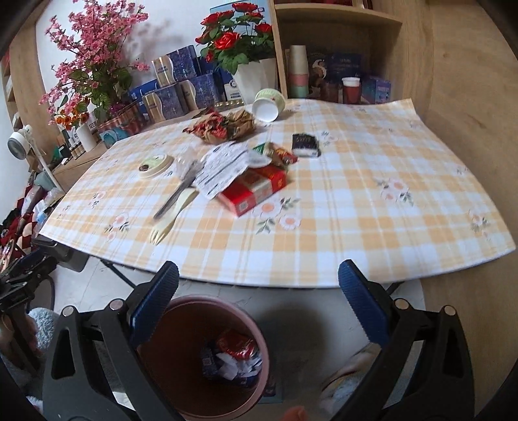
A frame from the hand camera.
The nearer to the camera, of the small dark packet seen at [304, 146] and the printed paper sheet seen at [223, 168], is the printed paper sheet.
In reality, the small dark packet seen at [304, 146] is two inches wide.
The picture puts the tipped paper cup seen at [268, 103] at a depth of eighteen inches.
